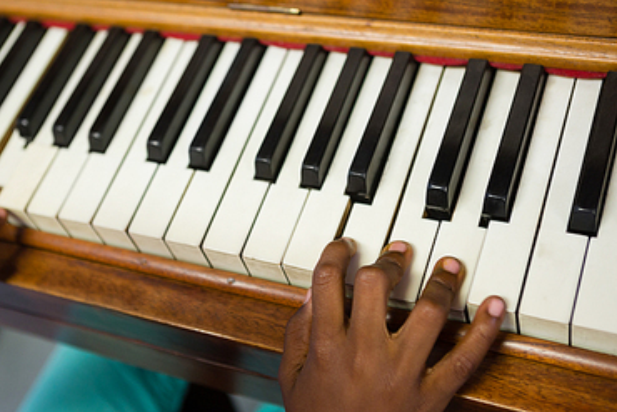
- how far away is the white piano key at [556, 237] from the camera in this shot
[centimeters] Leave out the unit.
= 52.6
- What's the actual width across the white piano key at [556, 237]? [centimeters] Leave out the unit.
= 2.4
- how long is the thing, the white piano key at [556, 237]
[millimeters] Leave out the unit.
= 130
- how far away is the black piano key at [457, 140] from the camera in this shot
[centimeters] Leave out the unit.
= 56.4
